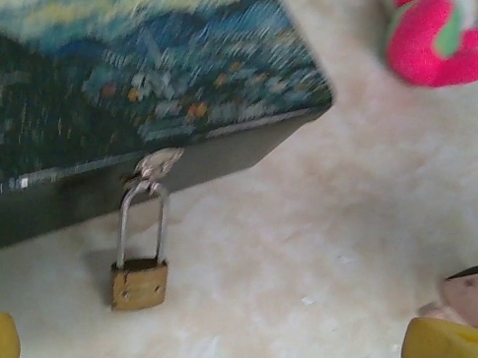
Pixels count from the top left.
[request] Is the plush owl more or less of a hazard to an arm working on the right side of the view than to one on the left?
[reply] More.
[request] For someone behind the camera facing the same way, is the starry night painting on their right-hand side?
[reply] No.
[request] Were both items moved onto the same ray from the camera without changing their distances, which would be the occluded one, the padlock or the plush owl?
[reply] The plush owl.
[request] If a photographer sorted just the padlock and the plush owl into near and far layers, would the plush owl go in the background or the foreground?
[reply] The background.
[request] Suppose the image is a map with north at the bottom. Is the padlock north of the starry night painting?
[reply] Yes.
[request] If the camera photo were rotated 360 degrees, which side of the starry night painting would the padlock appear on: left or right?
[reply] Right.
